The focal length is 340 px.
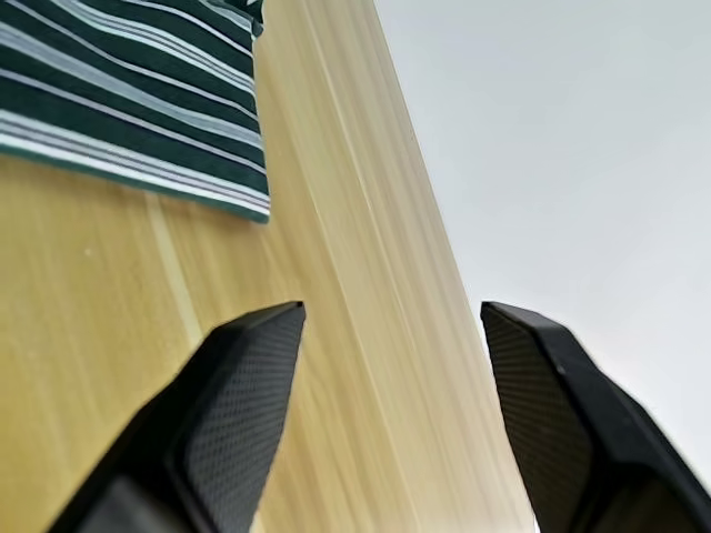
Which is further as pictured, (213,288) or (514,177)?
(514,177)

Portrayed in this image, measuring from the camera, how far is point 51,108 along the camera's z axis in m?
0.126

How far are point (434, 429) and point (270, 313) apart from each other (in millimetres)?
331

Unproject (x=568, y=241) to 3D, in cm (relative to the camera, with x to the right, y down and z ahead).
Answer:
(33.3, -7.4, 54.7)

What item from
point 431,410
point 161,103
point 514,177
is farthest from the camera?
point 514,177

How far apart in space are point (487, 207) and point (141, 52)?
529mm

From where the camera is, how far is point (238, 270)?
0.193 m

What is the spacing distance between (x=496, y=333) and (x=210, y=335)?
0.069 m

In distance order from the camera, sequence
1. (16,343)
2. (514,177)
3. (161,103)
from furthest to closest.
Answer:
(514,177), (161,103), (16,343)

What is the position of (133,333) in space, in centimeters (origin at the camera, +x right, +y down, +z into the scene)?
(-9.6, 2.0, 14.3)

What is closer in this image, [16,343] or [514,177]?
[16,343]

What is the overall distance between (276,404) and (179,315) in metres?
0.101

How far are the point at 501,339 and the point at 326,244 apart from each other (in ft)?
0.715

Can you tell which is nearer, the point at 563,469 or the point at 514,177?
the point at 563,469

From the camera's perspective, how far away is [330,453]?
0.732 feet

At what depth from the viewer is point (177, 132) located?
0.559 ft

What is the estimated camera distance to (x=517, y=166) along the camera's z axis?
1.817ft

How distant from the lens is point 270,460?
0.081 m

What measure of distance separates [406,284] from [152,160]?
0.985 feet

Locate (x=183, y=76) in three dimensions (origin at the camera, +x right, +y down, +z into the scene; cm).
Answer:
(-9.5, -11.3, 18.0)

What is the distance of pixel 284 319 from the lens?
0.088 metres

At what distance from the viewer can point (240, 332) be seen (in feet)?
0.230

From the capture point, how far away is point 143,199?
158mm
